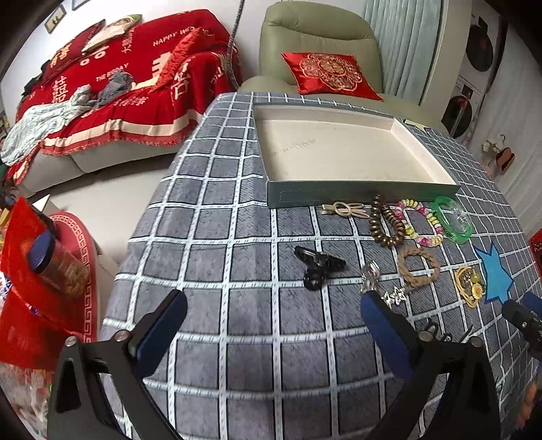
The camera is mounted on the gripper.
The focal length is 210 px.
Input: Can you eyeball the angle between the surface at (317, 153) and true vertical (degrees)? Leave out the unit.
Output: 89
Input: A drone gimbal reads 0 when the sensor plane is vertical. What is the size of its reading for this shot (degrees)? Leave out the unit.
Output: 52
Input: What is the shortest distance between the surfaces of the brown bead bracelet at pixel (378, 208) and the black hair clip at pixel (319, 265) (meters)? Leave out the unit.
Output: 0.047
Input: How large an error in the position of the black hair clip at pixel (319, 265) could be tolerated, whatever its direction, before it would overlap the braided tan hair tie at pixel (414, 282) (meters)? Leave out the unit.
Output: 0.055
